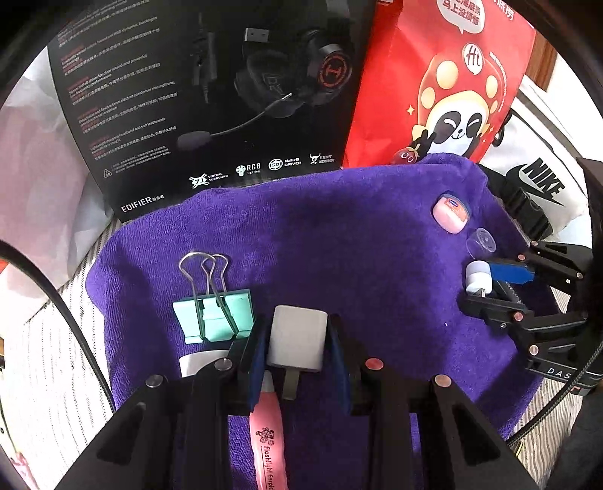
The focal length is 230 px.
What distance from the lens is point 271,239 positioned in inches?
5.90

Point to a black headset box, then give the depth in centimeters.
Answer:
(211,98), 11.0 centimeters

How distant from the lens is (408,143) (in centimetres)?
16.9

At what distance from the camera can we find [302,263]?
147 mm

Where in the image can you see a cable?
(57, 302)

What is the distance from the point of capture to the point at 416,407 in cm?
6.2

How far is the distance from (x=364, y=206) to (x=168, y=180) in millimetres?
151

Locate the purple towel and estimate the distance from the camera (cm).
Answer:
(339,241), 15.7 cm

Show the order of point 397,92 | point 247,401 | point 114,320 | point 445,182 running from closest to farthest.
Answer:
point 247,401 → point 114,320 → point 397,92 → point 445,182

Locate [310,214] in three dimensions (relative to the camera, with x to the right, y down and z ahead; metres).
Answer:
(0.009, -0.032, 0.154)

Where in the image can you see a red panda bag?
(445, 87)

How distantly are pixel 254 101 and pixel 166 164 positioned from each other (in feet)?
0.25

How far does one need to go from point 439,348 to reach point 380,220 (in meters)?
0.10

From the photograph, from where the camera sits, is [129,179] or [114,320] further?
[129,179]

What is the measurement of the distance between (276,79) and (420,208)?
0.16 meters

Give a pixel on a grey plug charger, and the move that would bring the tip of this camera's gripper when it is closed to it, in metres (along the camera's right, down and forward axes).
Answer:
[297, 339], offset (0.000, 0.000, -0.031)

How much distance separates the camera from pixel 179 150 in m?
0.13

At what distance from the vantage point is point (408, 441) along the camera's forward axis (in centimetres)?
4.1

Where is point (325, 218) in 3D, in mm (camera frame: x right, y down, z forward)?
(19, -30, 160)

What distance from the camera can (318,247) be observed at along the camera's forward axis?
153 millimetres

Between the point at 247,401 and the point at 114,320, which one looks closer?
the point at 247,401

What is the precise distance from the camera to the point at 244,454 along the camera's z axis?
89 mm

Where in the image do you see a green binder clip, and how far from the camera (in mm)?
[213, 313], 110 mm
